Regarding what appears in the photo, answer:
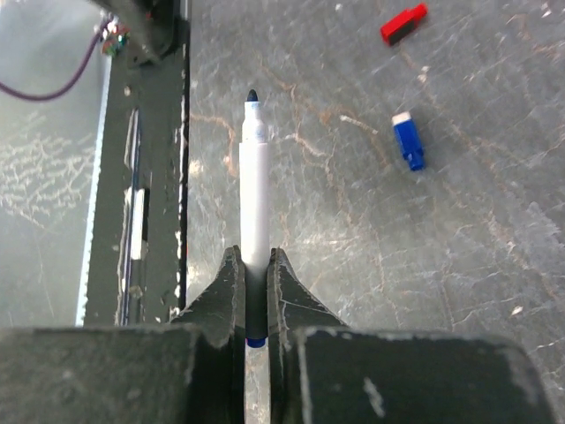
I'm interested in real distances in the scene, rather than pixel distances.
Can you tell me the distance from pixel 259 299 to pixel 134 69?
42.1 cm

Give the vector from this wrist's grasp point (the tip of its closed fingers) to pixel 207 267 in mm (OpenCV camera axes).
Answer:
(-52, 27, 157)

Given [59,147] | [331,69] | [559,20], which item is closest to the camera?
[559,20]

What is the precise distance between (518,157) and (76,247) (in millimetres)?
392

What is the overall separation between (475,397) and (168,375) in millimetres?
25

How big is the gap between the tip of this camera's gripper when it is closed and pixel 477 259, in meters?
0.141

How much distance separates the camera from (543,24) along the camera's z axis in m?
0.246

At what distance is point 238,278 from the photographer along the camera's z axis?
11.0cm

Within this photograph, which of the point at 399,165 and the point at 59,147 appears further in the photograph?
the point at 59,147

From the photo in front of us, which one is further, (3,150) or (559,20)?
(3,150)

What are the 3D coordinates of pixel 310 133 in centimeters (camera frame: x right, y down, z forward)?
(2.1, -6.1, 30.0)

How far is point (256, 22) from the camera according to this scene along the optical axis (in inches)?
14.47

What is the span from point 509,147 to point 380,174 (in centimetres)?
7.6

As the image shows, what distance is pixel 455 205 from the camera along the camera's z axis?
9.32 inches

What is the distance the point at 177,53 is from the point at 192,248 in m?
0.225

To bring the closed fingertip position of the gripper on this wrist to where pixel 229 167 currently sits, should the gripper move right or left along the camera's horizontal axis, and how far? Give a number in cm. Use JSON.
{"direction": "left", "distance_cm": 3.7}

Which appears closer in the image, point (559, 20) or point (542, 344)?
point (542, 344)

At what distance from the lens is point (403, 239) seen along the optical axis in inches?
9.62

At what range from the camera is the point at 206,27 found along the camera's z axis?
401mm

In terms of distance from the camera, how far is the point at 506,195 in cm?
22.6

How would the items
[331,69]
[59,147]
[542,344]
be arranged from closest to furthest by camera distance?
[542,344] < [331,69] < [59,147]

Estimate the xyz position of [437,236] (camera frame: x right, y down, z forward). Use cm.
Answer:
(9.4, 1.5, 23.6)

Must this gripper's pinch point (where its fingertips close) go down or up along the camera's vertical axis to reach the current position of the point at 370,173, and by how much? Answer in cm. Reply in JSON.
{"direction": "up", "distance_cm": 4.4}

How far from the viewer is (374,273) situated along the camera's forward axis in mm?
246

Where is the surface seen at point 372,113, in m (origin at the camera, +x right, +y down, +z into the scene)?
(0.065, -0.072, 0.281)

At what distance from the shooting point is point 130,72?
0.435 meters

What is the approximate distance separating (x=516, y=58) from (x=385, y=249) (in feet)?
0.479
